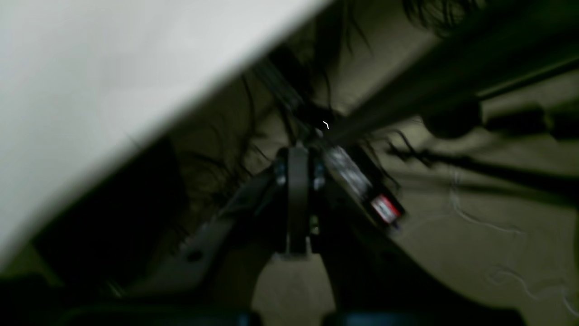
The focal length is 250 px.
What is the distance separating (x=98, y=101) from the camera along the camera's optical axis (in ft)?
0.396

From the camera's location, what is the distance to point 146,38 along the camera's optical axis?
0.119 meters

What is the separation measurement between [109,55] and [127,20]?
0.062 feet

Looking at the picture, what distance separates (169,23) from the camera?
119mm

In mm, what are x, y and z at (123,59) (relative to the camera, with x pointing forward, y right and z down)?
(119, -84, -52)

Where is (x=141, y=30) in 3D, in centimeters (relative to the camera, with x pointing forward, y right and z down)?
(11.8, -7.4, -6.6)

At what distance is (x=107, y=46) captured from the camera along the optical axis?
118 millimetres

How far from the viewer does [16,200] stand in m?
0.120

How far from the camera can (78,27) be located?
11.6cm

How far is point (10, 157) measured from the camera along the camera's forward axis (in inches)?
4.66

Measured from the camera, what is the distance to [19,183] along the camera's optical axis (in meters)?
0.120

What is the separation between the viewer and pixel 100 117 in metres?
0.122

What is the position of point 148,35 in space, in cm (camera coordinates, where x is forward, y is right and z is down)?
(11.9, -7.1, -6.4)

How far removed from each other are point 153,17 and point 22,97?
7.4 cm
